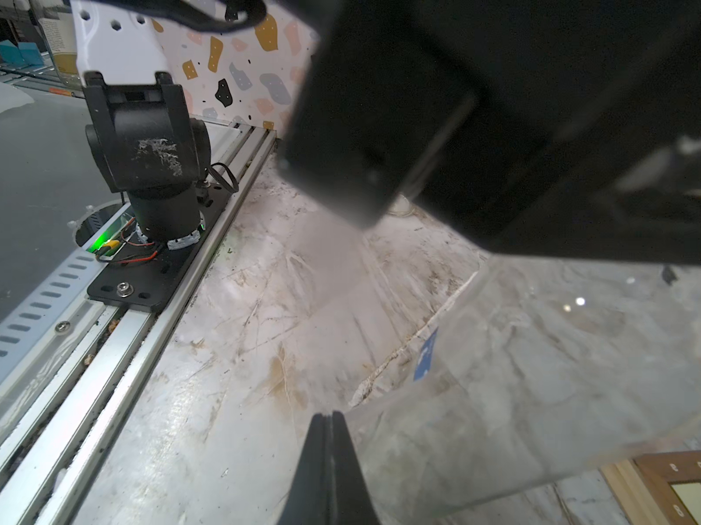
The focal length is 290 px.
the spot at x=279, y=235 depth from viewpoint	36.9 centimetres
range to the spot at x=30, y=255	27.1 centimetres
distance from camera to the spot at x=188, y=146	23.9 centimetres
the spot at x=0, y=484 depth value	16.8 centimetres
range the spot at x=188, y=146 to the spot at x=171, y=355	16.7 centimetres
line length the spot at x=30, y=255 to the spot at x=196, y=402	23.5 centimetres
